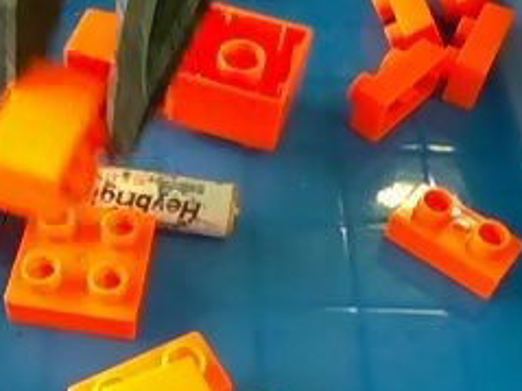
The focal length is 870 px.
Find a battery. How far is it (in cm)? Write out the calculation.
Pixel: (169, 204)
Edge pixels: (161, 228), (169, 176)
Span in pixels = sqrt((169 - 161)**2 + (228 - 176)**2) = 53 px
Physical span ~ 1.3 cm
Distance = focal length * physical span / span in pixels = 870 * 1.3 / 53 = 21.3 cm
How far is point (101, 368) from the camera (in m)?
0.198
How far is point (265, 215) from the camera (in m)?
0.225
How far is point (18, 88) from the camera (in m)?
0.182
